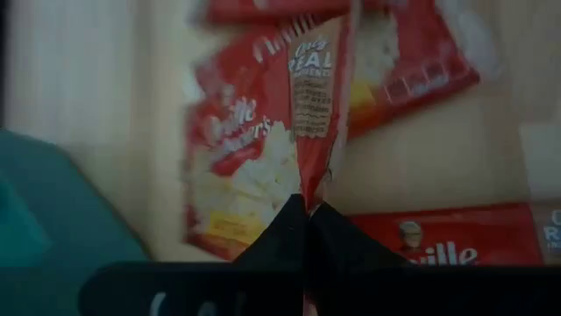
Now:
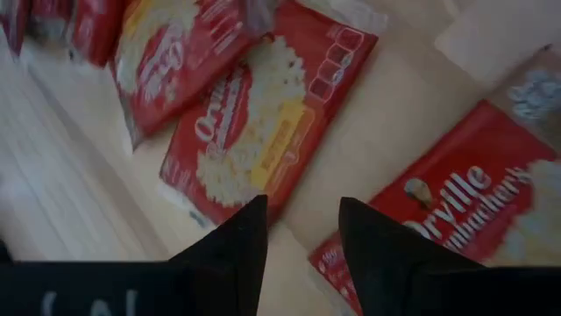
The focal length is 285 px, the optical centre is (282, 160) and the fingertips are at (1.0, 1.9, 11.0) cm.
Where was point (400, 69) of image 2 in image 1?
[476, 120]
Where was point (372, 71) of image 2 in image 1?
[452, 104]
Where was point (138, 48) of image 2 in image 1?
out of view
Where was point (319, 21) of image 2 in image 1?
[438, 27]
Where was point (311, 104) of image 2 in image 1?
[377, 97]
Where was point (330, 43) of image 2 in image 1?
[434, 56]
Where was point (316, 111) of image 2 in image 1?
[376, 105]
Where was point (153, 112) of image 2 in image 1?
[234, 3]
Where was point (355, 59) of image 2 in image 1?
[446, 86]
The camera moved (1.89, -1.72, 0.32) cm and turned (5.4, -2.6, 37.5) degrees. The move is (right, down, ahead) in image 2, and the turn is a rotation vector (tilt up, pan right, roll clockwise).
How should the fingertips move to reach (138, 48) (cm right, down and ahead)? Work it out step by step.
Same point in image 1: out of view, so can't triangulate
Depth by eye ≈ 21.6 cm
Right of the camera ≈ -11.1 cm
Down from the camera ≈ -8.6 cm
Offset = (right, down, depth) − fingertips = (-11.1, -8.6, 21.6) − (1.0, 1.9, 11.0) = (-12.1, -10.5, 10.6) cm
Between the fingers? no
